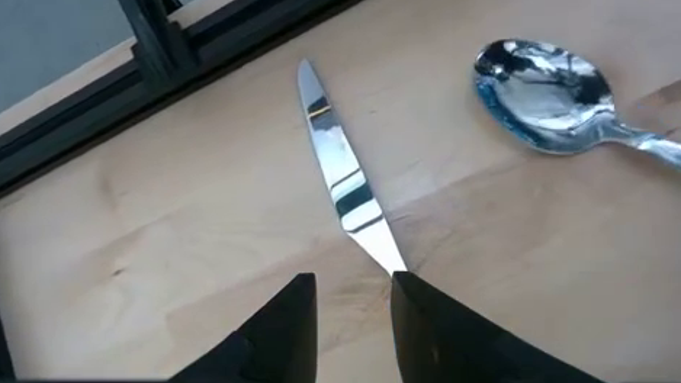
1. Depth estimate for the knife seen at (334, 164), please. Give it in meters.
approximately 0.211m
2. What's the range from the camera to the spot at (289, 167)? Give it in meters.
approximately 0.216m
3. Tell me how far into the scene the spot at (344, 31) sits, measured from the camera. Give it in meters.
approximately 0.221m
